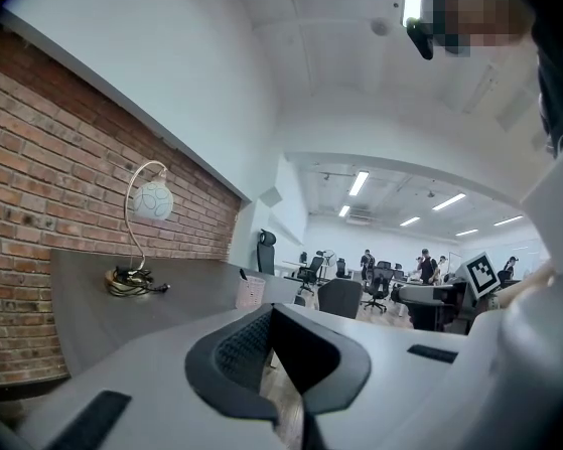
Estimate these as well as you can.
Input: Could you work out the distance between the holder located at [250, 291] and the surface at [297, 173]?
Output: The distance from the holder located at [250, 291] to the surface at [297, 173] is 3.48 m.
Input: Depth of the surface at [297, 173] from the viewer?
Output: In this image, the depth of the surface at [297, 173] is roughly 3.57 m.
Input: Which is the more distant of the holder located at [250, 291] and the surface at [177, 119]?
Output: In terms of distance to the camera, between the holder located at [250, 291] and the surface at [177, 119] the larger belongs to the surface at [177, 119].
